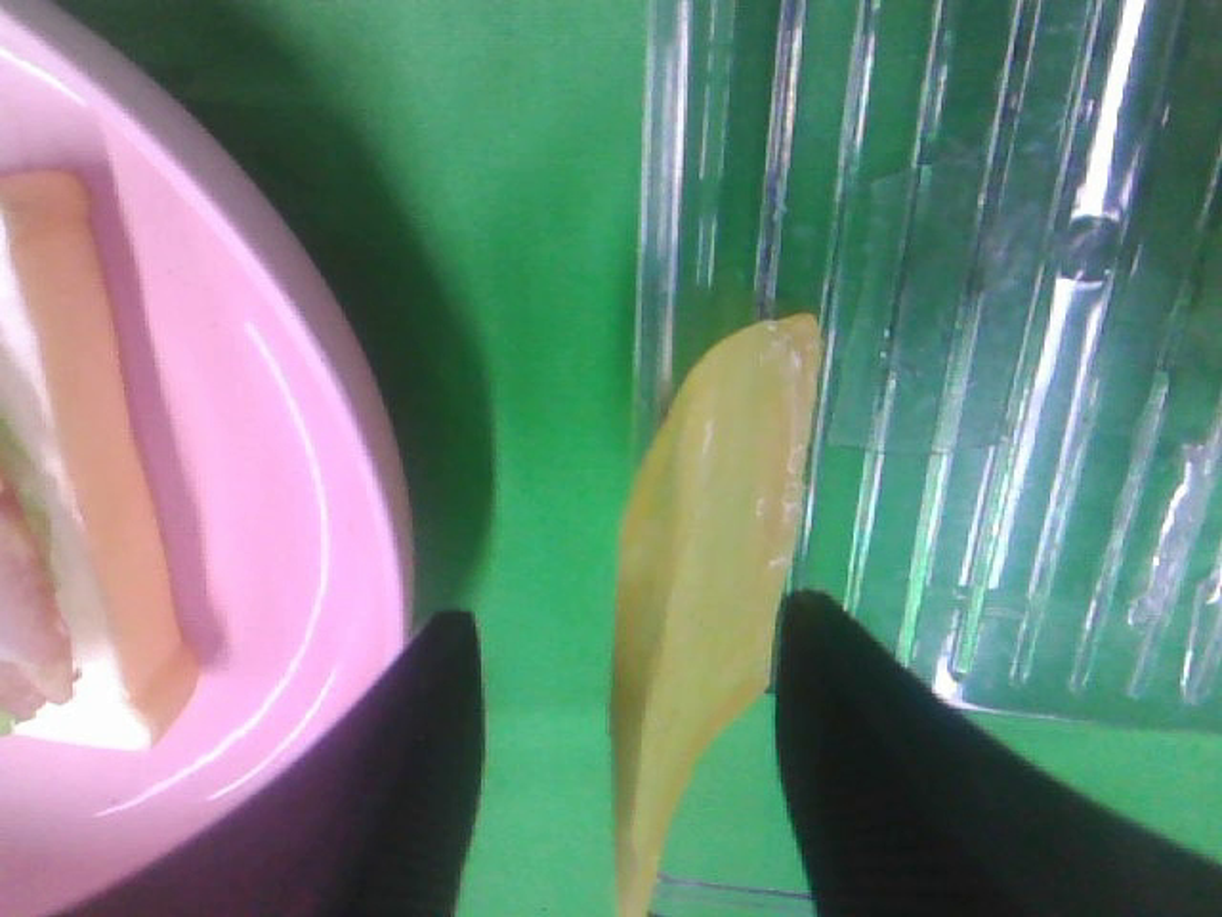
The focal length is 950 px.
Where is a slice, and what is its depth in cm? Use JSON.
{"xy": [69, 457], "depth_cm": 16.2}
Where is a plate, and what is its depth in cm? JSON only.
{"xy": [264, 438], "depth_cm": 18.1}
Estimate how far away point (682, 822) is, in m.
0.22
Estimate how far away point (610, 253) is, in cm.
16.3
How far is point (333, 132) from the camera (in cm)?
16.1
